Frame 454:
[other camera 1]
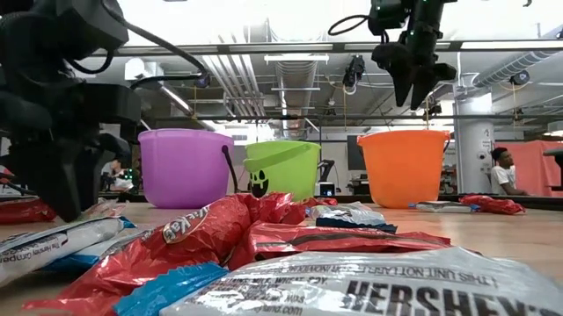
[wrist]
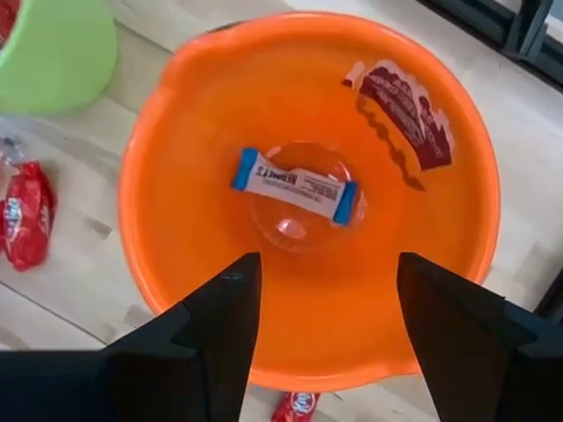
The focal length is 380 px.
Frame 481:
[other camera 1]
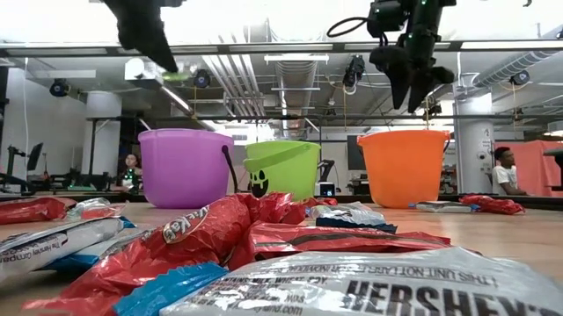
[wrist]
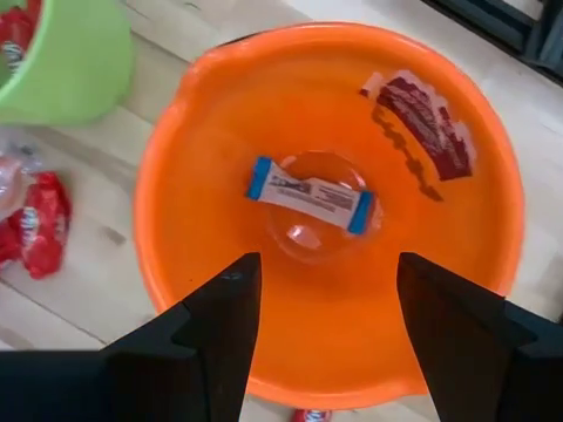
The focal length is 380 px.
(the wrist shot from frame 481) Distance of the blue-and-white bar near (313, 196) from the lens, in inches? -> Looks like 11.0 inches.
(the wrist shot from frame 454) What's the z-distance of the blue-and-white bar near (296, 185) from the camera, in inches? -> The depth is 11.2 inches.
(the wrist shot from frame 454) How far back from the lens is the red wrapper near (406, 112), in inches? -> Somewhere near 7.6 inches.
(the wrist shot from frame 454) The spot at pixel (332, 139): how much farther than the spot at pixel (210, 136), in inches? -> 2.2 inches.
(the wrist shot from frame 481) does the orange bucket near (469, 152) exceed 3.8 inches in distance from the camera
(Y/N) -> Y
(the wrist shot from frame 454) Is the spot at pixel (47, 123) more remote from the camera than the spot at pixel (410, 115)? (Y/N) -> Y
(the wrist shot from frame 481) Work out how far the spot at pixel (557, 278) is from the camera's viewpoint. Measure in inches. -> Approximately 11.1 inches.
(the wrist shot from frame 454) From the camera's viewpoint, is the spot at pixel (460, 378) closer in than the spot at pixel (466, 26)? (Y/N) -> Y
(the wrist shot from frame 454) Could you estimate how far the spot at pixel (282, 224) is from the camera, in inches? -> 11.6 inches or so.
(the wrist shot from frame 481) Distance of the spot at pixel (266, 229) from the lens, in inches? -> Approximately 11.3 inches.
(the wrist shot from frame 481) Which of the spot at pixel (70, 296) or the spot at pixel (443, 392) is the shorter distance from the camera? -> The spot at pixel (443, 392) is closer.
